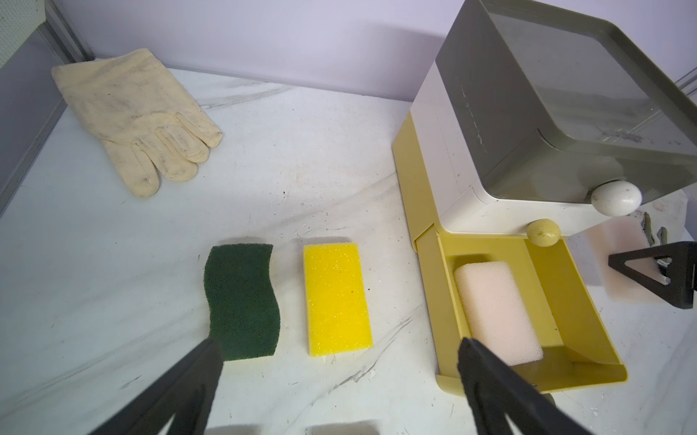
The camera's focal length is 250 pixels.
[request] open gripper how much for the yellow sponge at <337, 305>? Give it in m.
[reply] 0.067 m
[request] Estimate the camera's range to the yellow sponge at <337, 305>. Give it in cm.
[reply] 27.6 cm
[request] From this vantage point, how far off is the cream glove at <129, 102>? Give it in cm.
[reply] 35.3 cm
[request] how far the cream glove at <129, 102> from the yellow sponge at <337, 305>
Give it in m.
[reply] 0.398 m
